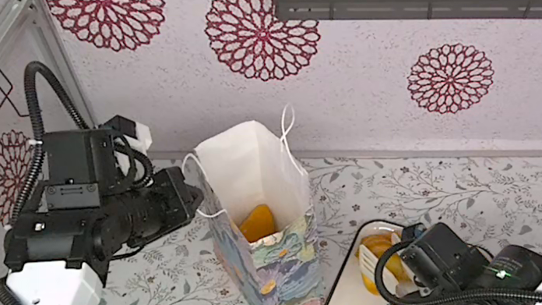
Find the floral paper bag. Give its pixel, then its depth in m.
(251, 180), 1.017 m
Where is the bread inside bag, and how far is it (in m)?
(261, 221), 1.042 m
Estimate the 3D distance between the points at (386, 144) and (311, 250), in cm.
47.2
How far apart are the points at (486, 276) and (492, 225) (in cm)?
57.5
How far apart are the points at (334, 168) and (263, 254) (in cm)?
46.2
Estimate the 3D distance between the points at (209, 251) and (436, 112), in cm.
54.2
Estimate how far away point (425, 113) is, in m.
1.219
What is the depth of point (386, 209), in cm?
115.5
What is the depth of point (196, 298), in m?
1.024
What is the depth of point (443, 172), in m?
1.217
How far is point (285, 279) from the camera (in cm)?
87.5
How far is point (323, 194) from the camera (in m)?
1.180
